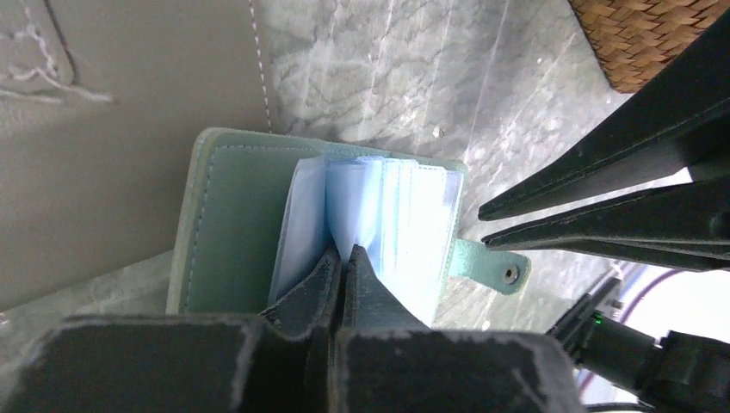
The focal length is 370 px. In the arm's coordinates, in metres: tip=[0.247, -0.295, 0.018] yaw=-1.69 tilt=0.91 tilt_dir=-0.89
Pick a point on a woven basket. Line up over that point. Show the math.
Woven basket: pixel (640, 30)
Spot straight below the gripper: (334, 245)
Gap right in the image ~ 0.202 m
Gap up in the image ~ 0.101 m
Image right, in the arm's axes = (cos(yaw), sin(yaw)) = (cos(-1.69), sin(-1.69)) = (-0.119, -0.993)
Image up, in the arm's axes = (-sin(yaw), cos(yaw)) = (0.993, -0.119)
Move = gap right * image right + gap up * image up = 0.202 * (-0.119, -0.993) + 0.101 * (0.993, -0.119) = (0.076, -0.213) m
New position = tip + move = (0.247, -0.295) + (0.076, -0.213) = (0.323, -0.508) m
Distance to move = sqrt(0.076**2 + (-0.213)**2) = 0.226 m
Lined up before the move (within 0.02 m)? 0.226 >= 0.02, so no
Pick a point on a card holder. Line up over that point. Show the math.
Card holder: pixel (244, 163)
Spot straight below the gripper: (334, 245)
Gap right in the image ~ -0.050 m
Gap up in the image ~ 0.043 m
Image right, in the arm's axes = (cos(yaw), sin(yaw)) = (cos(-1.69), sin(-1.69)) = (-0.119, -0.993)
Image up, in the arm's axes = (-sin(yaw), cos(yaw)) = (0.993, -0.119)
Move = gap right * image right + gap up * image up = -0.050 * (-0.119, -0.993) + 0.043 * (0.993, -0.119) = (0.049, 0.045) m
New position = tip + move = (0.247, -0.295) + (0.049, 0.045) = (0.296, -0.250) m
Distance to move = sqrt(0.049**2 + 0.045**2) = 0.067 m
Lined up before the move (within 0.02 m)? 0.067 >= 0.02, so no
